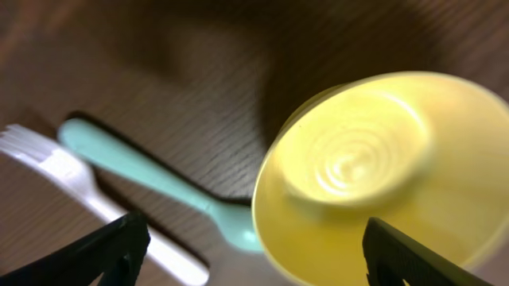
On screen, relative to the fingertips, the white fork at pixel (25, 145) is higher.
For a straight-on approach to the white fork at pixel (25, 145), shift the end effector 0.139 m left and 0.004 m up.
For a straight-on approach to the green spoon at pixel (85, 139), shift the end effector 0.099 m left and 0.009 m up.
